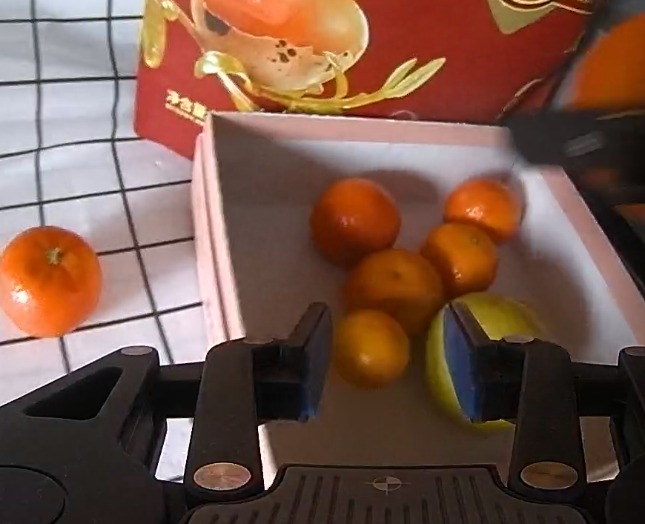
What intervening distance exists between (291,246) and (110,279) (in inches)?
3.71

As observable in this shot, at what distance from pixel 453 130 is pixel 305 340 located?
20.5 cm

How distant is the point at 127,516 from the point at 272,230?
0.771ft

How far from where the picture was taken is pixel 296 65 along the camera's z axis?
249 millimetres

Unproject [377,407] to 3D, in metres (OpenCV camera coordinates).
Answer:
(0.024, 0.067, 0.248)

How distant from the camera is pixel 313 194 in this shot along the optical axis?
288mm

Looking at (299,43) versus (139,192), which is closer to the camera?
(299,43)

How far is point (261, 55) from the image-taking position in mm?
248

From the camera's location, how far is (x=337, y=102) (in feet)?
0.877

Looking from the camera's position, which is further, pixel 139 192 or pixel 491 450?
pixel 139 192

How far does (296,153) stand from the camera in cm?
26.7

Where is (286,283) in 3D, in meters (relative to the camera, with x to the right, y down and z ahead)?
(-0.018, 0.011, 0.274)

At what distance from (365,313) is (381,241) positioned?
0.137ft

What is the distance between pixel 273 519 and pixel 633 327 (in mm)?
252

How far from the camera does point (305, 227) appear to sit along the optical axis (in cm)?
29.2

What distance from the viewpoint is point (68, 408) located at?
3.22 inches

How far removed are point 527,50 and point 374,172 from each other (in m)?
0.106

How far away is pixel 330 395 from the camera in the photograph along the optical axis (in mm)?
246

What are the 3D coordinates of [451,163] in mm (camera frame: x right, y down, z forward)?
(72, -55, 301)

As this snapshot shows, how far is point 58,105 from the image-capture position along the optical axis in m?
0.270

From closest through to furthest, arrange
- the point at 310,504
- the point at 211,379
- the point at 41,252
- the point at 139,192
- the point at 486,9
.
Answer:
the point at 310,504
the point at 211,379
the point at 41,252
the point at 486,9
the point at 139,192

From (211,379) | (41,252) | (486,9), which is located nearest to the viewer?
(211,379)

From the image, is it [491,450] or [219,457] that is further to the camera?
[491,450]
